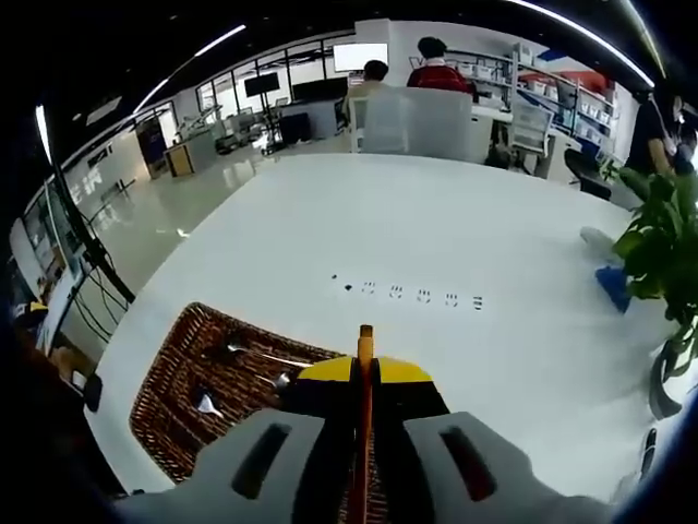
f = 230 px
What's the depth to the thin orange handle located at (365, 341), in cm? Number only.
11.9
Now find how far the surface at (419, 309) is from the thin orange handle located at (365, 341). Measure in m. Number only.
0.213
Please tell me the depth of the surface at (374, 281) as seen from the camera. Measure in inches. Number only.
14.1
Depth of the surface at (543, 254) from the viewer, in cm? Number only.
37.3
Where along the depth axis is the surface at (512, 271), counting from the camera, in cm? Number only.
35.0
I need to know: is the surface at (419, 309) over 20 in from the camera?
no
